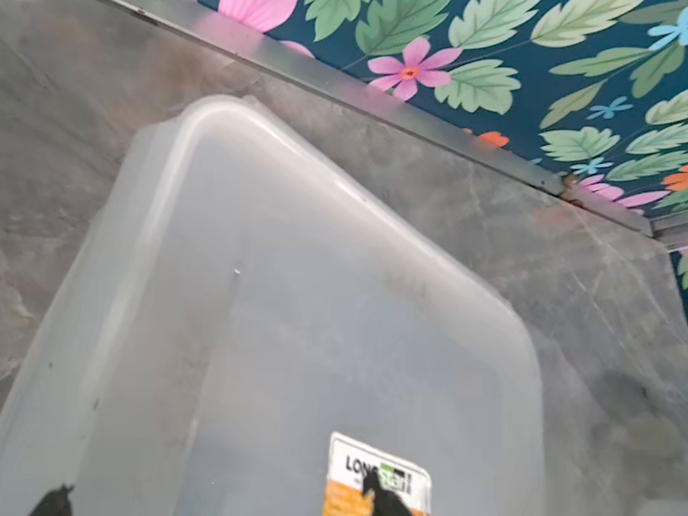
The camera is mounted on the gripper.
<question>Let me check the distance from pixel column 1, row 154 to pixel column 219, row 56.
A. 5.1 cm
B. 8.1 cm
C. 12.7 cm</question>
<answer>C</answer>
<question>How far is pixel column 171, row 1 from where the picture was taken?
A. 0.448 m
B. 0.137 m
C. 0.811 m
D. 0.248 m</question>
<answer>D</answer>
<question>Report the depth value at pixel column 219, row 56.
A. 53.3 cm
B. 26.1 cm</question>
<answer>B</answer>
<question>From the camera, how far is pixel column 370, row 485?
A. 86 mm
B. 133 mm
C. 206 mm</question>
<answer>C</answer>
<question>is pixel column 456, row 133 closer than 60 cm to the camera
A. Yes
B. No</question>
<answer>A</answer>
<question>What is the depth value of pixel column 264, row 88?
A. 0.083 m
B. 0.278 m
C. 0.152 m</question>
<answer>B</answer>
